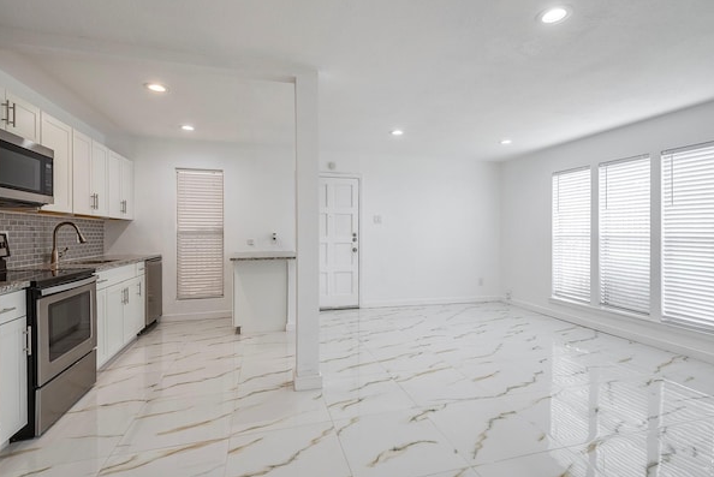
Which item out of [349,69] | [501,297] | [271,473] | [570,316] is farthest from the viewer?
[501,297]

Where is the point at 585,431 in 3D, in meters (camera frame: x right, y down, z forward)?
(1.39, 1.18, 2.11)

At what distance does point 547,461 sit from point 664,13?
2.58 meters

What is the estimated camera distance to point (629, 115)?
12.2 feet

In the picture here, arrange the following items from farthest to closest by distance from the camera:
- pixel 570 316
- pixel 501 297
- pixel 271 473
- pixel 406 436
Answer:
pixel 501 297
pixel 570 316
pixel 406 436
pixel 271 473

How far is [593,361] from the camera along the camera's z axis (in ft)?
10.9

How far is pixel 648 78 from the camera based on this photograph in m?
2.84

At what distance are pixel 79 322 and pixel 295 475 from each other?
1.96 metres

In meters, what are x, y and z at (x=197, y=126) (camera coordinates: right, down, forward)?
(-1.91, -1.34, 4.25)

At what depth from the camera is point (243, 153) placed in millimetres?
5124

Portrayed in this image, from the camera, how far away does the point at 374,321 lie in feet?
15.8

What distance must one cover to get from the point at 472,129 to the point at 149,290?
4.36 metres

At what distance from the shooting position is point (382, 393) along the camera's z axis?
262 centimetres

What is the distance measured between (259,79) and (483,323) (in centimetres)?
392

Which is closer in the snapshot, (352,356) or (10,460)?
(10,460)

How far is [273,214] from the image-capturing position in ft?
17.1

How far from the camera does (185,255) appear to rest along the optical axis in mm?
4935

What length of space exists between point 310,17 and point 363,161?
11.6 feet

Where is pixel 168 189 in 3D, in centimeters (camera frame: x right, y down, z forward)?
(-258, -67, 485)

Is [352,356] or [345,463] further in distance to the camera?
[352,356]

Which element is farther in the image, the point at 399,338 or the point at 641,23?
the point at 399,338

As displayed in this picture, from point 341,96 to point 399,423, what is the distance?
2.75m

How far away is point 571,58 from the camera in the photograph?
2552mm
